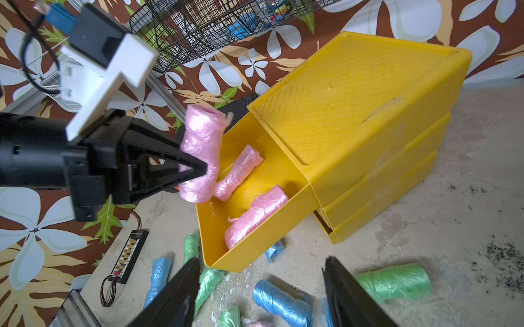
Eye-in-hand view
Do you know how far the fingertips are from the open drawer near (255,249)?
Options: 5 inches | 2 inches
5 inches
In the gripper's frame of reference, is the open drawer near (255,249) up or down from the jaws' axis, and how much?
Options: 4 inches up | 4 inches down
4 inches down
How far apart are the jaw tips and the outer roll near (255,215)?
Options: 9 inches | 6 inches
6 inches
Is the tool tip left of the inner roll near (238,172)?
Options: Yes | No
No
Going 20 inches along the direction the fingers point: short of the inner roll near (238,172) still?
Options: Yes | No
No
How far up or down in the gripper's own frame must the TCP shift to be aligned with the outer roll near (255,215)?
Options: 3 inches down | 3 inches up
3 inches down
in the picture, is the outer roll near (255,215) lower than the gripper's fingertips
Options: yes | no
no
